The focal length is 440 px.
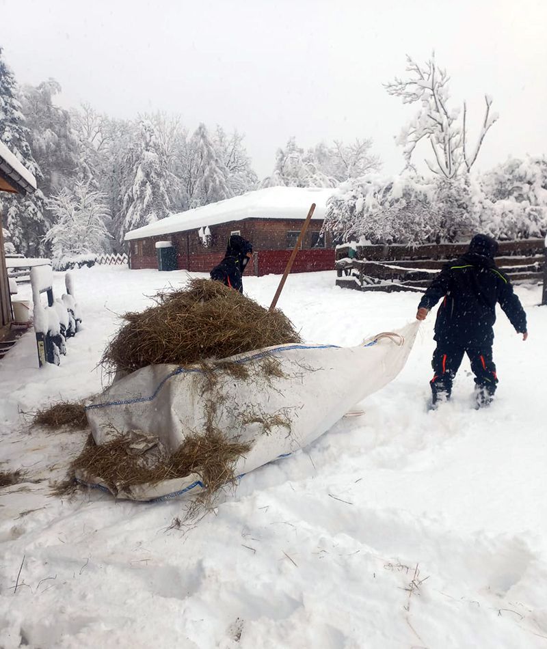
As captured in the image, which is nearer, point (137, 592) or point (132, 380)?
point (137, 592)

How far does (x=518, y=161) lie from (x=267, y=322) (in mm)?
10441

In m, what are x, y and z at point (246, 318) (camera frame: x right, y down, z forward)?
(-0.19, -0.05, 3.13)

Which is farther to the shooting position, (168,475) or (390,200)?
(390,200)

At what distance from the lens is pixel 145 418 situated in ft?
9.24

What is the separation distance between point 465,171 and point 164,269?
15.3 metres

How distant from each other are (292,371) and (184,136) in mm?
44737

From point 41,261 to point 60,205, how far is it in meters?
27.9

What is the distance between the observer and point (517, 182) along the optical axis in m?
10.7

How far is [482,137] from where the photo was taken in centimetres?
1706

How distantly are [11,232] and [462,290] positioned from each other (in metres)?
32.8

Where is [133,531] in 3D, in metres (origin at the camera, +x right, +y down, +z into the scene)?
(-0.73, 1.08, 2.31)

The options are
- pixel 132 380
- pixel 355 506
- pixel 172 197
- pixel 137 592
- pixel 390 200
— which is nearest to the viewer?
pixel 137 592

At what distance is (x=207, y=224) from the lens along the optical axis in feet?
65.6

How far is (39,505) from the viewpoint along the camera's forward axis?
2584 mm

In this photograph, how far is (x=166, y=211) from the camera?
36562 millimetres

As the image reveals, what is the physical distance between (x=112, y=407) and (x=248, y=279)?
1326 centimetres

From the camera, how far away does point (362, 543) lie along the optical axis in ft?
7.14

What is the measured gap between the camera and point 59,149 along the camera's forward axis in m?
33.7

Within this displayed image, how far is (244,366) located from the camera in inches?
112

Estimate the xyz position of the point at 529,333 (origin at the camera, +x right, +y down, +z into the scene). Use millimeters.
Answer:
(3691, 123, 6375)

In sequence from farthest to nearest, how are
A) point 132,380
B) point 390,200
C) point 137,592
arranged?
point 390,200
point 132,380
point 137,592

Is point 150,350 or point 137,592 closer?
point 137,592
